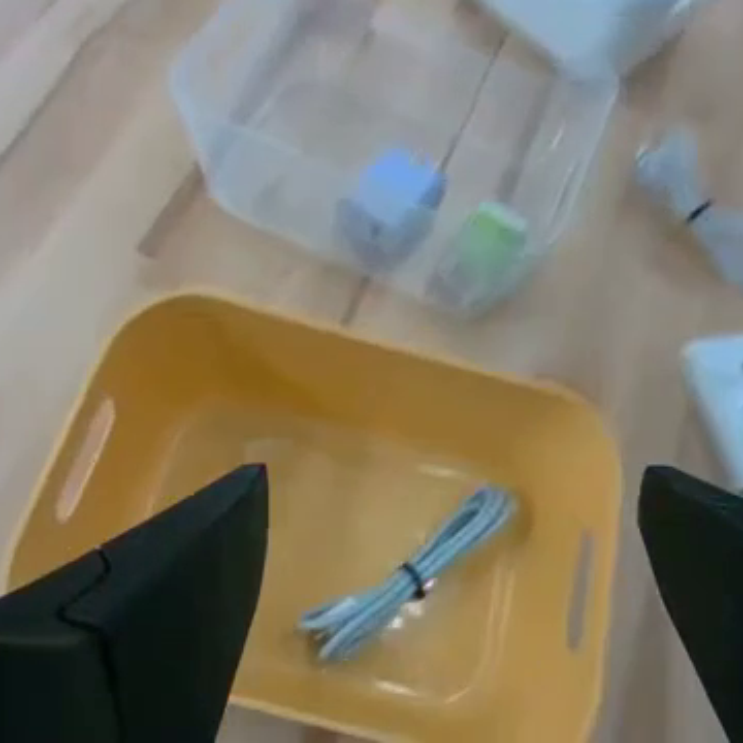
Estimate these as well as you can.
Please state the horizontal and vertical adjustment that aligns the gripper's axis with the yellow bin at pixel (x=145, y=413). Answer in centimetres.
To line the gripper up with the yellow bin at pixel (x=145, y=413) in its own frame, it should move 12.1 centimetres to the left and 5.8 centimetres down.
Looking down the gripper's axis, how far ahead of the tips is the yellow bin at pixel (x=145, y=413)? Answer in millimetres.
The along-axis distance from the fingertips to the yellow bin at pixel (x=145, y=413) works out to 170 millimetres.
